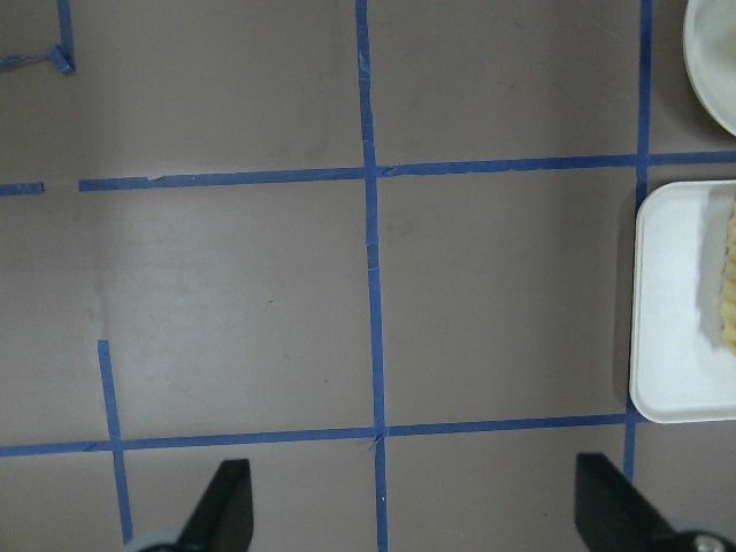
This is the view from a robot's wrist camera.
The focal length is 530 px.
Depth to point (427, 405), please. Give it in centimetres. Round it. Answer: Approx. 50 cm.
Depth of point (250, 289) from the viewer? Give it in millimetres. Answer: Approx. 474 mm.
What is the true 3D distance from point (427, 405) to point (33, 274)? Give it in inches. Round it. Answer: Approx. 15 in.
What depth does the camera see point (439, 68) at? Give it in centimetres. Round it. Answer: Approx. 45 cm.
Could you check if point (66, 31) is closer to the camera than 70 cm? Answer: Yep.
